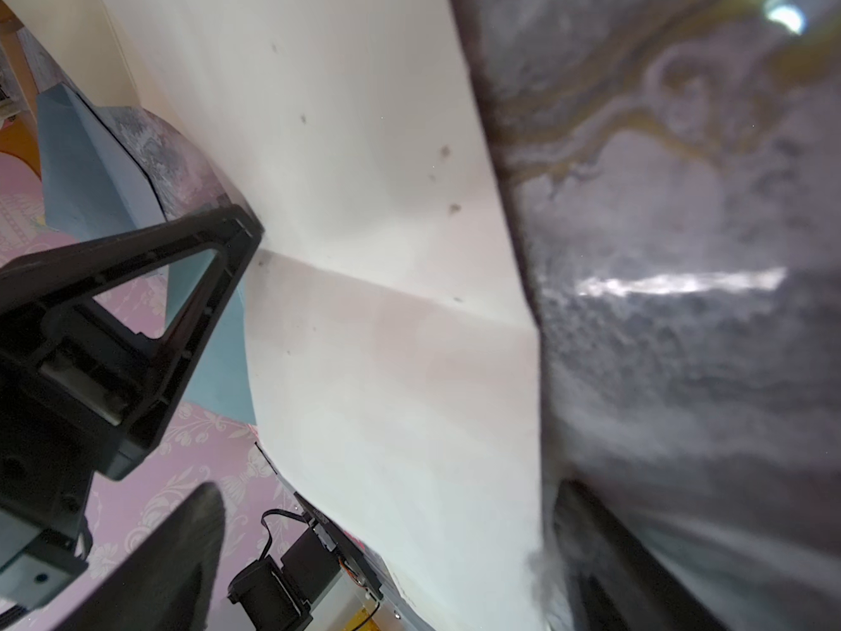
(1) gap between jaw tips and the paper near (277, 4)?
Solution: 3.8 inches
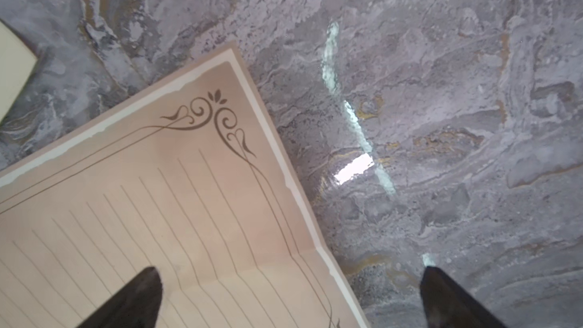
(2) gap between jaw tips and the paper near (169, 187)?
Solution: 3.1 inches
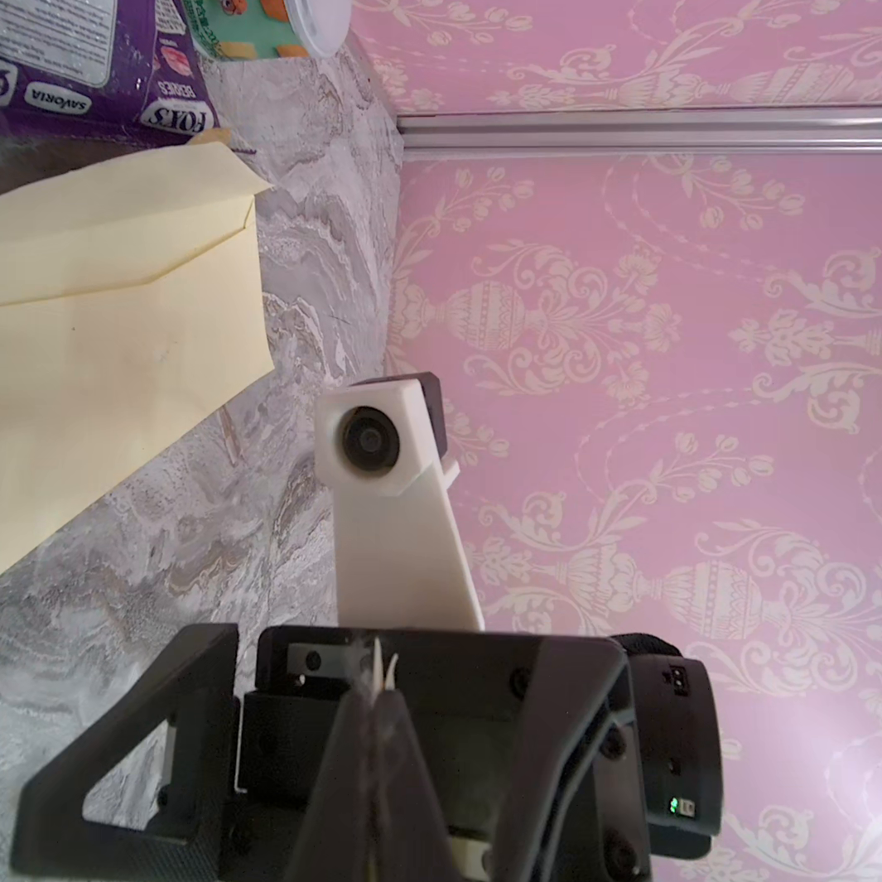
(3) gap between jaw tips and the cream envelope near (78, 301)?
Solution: 8.2 inches
